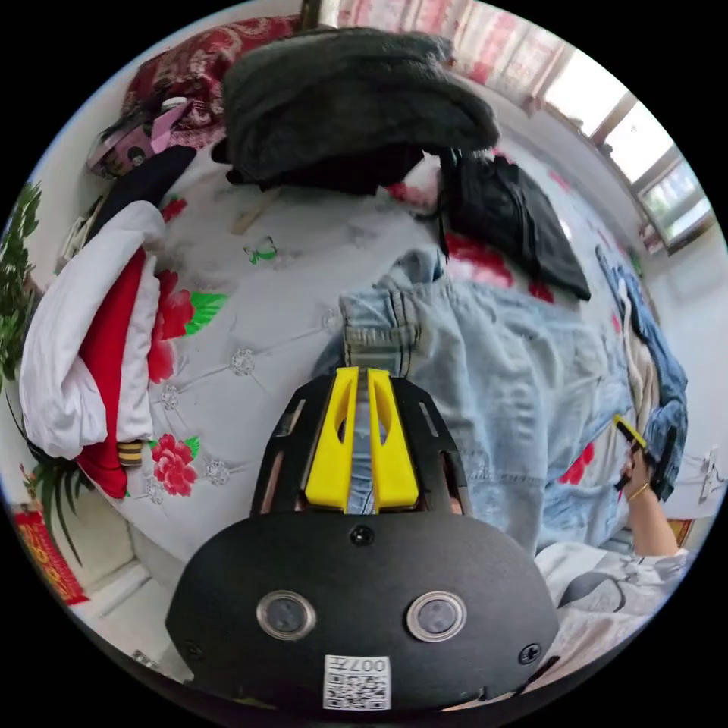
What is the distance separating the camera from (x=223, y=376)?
191 millimetres

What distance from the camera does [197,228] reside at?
0.699ft

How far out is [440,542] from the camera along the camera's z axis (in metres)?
0.04

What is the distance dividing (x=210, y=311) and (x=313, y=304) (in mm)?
122

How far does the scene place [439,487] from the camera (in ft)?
0.20

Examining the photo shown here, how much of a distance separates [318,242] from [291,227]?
4.8cm

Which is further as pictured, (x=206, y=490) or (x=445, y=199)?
(x=445, y=199)

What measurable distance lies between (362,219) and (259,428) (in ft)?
0.93

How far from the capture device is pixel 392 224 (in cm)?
25.3

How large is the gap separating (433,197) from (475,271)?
15.7 centimetres

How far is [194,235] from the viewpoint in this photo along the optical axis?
210 millimetres

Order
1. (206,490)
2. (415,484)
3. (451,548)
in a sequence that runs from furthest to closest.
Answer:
(206,490) → (415,484) → (451,548)

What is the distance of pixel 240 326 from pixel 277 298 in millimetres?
50

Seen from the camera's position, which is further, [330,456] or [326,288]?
[326,288]

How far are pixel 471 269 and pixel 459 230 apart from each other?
6.8 centimetres

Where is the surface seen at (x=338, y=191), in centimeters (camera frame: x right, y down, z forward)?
(-4.1, -26.6, 25.2)

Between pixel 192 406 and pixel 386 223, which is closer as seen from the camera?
pixel 192 406

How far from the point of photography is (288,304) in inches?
8.38

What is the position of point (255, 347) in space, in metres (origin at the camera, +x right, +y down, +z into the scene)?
(-0.113, -0.023, 0.200)

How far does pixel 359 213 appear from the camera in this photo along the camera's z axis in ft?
0.82

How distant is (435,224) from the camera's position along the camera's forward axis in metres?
0.26

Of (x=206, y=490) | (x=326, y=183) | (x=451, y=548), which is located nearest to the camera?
(x=451, y=548)

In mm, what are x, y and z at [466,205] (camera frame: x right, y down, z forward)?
(134, -218, 215)
